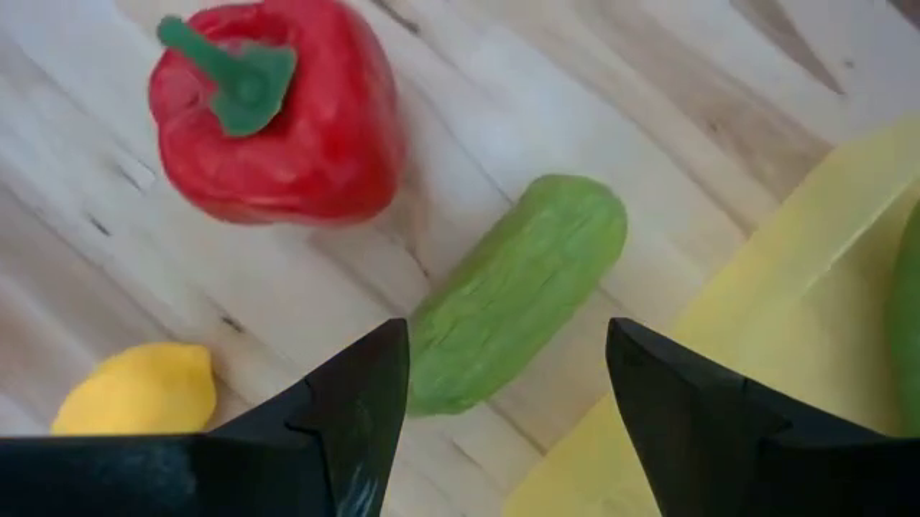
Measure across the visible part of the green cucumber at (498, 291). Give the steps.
True size ≈ 4.2 cm
Endpoints: (465, 260), (549, 338)
Apparent size = sqrt((549 - 465)^2 + (338 - 260)^2) = 115 px
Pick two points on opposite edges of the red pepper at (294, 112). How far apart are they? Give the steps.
True size ≈ 7.5 cm
Endpoints: (153, 112), (397, 112)
Apparent size = 397 - 153 = 244 px
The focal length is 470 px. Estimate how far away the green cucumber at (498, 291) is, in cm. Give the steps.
Depth = focal length * true size / apparent size = 470 * 4.2 / 115 = 17.2 cm
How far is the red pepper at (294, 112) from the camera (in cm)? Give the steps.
Depth = focal length * true size / apparent size = 470 * 7.5 / 244 = 14.4 cm
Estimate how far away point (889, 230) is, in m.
0.197
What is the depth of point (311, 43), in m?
0.132
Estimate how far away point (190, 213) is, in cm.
21.3
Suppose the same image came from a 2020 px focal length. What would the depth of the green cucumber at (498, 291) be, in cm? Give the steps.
Depth = focal length * true size / apparent size = 2020 * 4.2 / 115 = 73.8 cm
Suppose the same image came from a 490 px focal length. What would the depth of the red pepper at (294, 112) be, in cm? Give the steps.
Depth = focal length * true size / apparent size = 490 * 7.5 / 244 = 15.1 cm
